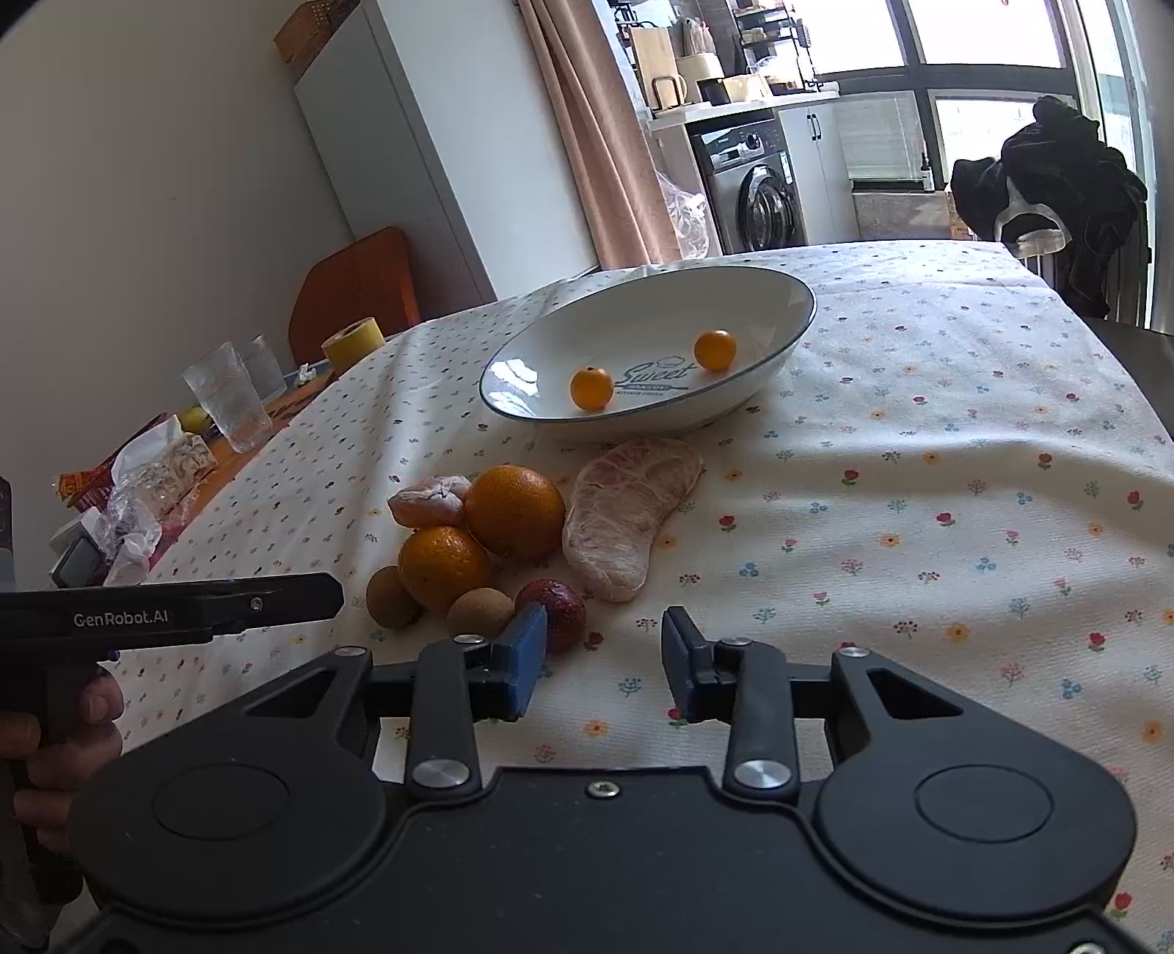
What's the z-distance of the white plate from the camera?
(1) 313 millimetres
(2) 89 millimetres
(3) 206 millimetres
(4) 135 millimetres
1
width of the peeled segment?
19 millimetres
Estimate the camera's range to the peeled pomelo wedge.
(1) 69 millimetres
(2) 218 millimetres
(3) 102 millimetres
(4) 149 millimetres
2
How far away from the viewer does the yellow tape roll sit?
(1) 1110 millimetres
(2) 608 millimetres
(3) 333 millimetres
2
